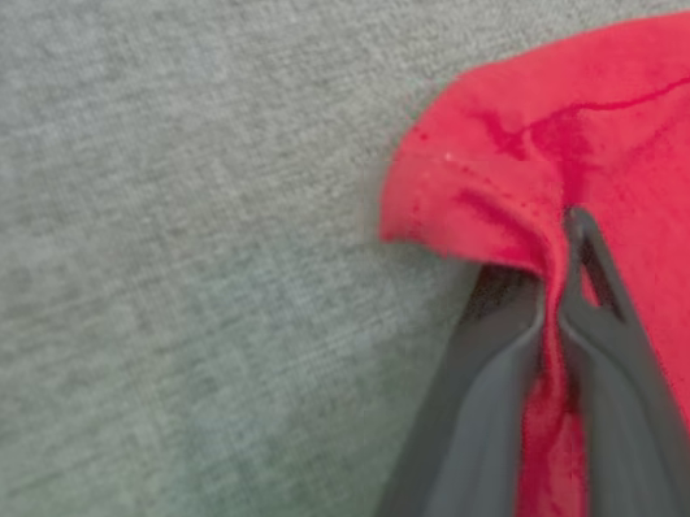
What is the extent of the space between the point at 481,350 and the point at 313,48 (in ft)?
0.166

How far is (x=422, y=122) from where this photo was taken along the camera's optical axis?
92 millimetres

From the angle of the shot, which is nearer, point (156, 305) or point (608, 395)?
point (608, 395)

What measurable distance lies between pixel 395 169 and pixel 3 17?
0.054 meters

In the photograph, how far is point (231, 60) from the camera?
94mm

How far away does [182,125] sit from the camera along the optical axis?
0.092 m

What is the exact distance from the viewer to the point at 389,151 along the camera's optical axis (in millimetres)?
93

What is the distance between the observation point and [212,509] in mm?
84

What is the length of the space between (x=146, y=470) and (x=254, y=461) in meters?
0.012

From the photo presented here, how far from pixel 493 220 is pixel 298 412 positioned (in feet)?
0.114

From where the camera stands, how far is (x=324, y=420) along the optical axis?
0.086 metres

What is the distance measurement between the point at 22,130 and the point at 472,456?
68 mm

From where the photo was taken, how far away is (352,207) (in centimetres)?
9.1

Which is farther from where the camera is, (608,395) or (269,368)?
(269,368)

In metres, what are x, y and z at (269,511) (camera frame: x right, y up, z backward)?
(-0.008, -0.030, -0.084)

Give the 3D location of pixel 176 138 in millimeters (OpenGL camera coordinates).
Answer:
(-22, 16, -91)

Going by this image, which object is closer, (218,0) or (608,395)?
(608,395)

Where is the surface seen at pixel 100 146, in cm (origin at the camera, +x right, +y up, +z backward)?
(-3.0, 1.5, -9.1)

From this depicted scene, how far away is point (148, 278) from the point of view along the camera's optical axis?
8.8cm

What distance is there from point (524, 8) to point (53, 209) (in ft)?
0.239

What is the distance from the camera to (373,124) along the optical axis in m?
0.093
